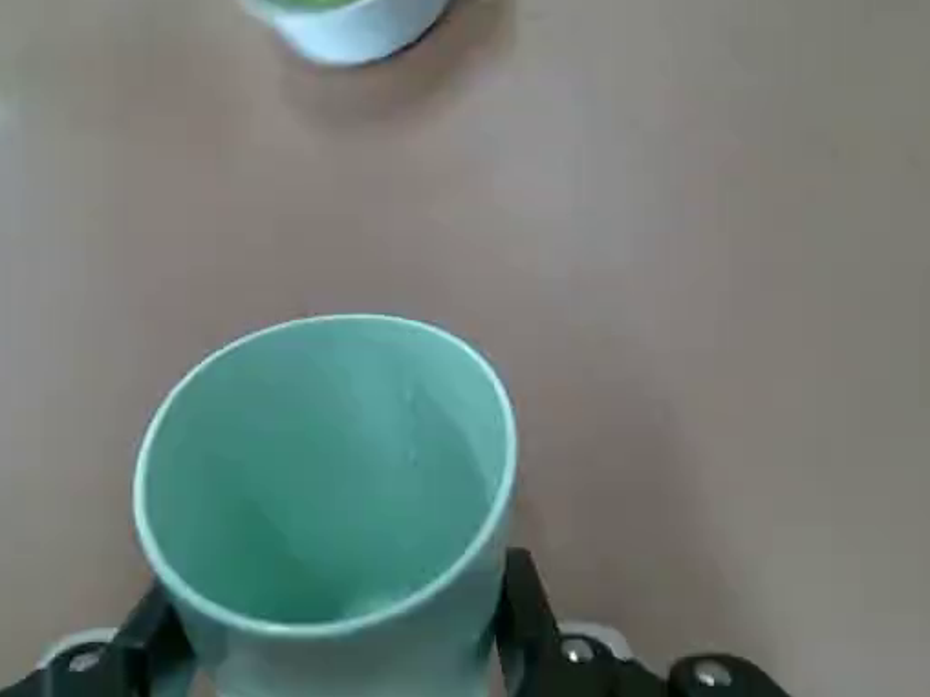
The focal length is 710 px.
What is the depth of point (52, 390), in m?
0.356
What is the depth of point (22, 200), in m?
0.430
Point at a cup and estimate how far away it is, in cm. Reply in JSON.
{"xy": [324, 471], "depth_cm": 16.6}
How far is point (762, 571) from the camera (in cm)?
22.4
